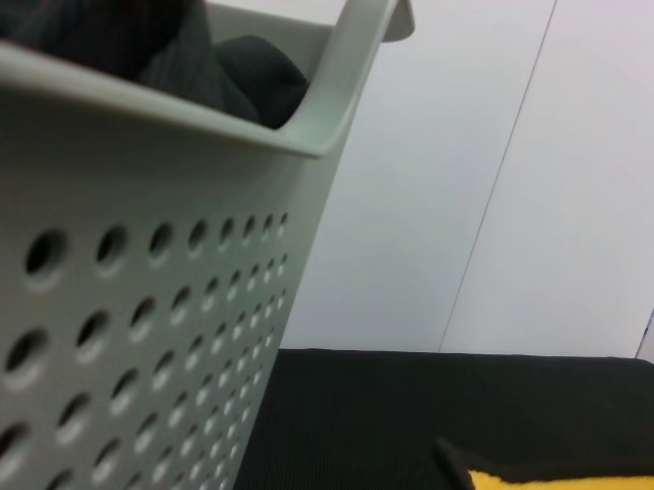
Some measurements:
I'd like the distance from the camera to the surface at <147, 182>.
10.6 cm.

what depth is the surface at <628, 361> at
83.5 cm.

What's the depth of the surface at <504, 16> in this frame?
53.1 cm.

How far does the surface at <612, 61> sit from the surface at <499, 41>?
16.0 cm.

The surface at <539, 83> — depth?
57.9 cm.

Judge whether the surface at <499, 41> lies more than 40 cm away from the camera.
Yes.

